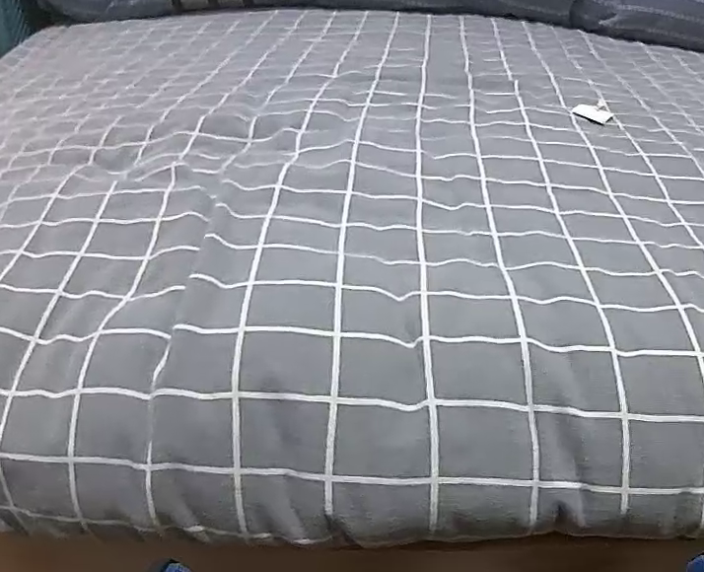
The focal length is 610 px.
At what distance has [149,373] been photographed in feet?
0.989

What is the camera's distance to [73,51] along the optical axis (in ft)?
2.911

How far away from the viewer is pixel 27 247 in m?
0.390

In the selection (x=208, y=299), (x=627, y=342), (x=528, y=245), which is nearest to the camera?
(x=627, y=342)

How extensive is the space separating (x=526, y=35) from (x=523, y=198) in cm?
55.0

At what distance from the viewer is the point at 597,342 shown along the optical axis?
294mm

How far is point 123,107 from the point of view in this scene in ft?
2.007

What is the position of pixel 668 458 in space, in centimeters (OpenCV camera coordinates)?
(15.5, 8.1, 25.9)

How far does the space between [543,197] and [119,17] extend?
95.0cm

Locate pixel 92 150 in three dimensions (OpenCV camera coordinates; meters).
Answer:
(-0.241, -0.133, 0.520)

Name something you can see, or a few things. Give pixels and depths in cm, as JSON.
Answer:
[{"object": "bed", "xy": [442, 303], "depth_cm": 32.4}]

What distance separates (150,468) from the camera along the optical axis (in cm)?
28.3

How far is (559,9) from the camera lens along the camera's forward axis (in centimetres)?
88.4

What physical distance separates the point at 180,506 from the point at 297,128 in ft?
1.117

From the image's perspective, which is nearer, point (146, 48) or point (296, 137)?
point (296, 137)

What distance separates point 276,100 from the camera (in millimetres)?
587

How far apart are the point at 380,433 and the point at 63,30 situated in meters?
1.111

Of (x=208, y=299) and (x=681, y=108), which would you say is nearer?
(x=208, y=299)
